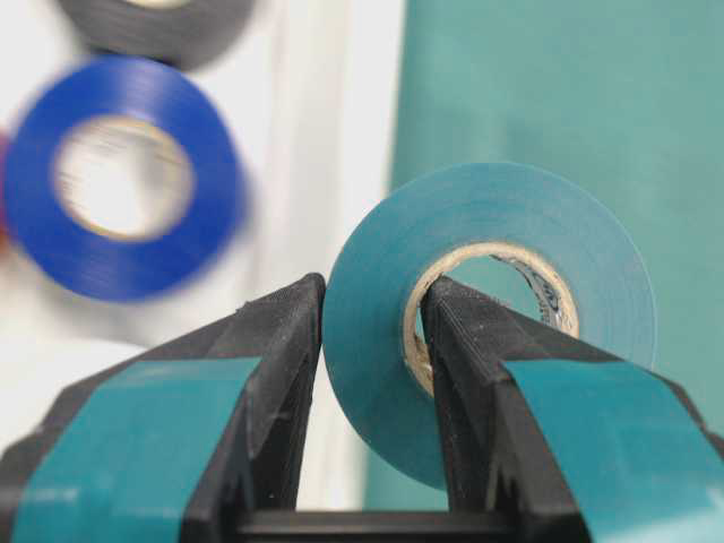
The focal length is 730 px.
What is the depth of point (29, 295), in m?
0.236
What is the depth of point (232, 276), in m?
0.240
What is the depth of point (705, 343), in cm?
24.3
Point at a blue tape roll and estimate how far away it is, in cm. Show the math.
Position in the image: (102, 266)
Edges: (35, 259), (209, 102)
Size in pixels = sqrt((209 - 35)**2 + (259 - 102)**2) = 234 px
Actual size ~ 7.0 cm
Distance from the camera = focal length * actual size / size in pixels = 730 * 7.0 / 234 = 21.8 cm
